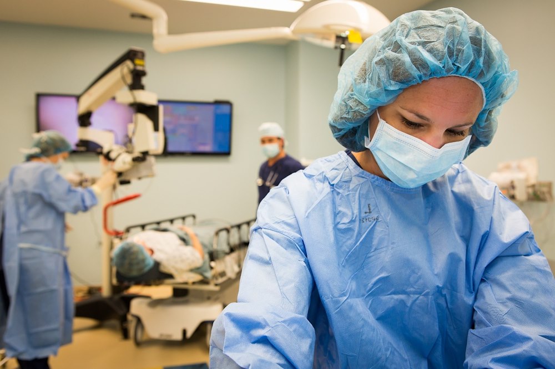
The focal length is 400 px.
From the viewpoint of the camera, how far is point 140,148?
2.65 metres

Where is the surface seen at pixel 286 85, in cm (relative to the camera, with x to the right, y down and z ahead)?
(11, -124, 494)

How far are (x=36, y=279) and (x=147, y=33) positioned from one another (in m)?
3.01

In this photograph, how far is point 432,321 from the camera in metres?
0.82

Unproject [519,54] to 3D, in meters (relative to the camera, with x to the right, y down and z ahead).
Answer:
(1.64, -0.88, 2.69)

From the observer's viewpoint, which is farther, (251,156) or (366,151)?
(251,156)

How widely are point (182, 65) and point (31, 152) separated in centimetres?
227

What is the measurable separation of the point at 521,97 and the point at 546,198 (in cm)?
73

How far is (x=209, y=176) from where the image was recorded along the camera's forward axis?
473 cm

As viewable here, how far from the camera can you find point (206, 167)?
185 inches

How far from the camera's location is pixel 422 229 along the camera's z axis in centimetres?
87

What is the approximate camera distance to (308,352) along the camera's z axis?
66 centimetres

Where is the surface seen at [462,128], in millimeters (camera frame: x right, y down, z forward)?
(392, -119, 845)

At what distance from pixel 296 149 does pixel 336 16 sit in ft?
9.54

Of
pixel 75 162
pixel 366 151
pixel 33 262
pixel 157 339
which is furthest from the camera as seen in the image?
pixel 75 162

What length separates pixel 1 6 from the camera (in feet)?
11.8

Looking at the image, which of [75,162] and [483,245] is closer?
[483,245]

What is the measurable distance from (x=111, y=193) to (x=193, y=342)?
1360mm

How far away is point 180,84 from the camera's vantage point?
458 cm

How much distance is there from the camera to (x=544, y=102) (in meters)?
2.54

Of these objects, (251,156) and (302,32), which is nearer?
(302,32)

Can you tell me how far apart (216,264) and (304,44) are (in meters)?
2.72

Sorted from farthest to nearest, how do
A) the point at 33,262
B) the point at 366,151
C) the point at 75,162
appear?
the point at 75,162 → the point at 33,262 → the point at 366,151
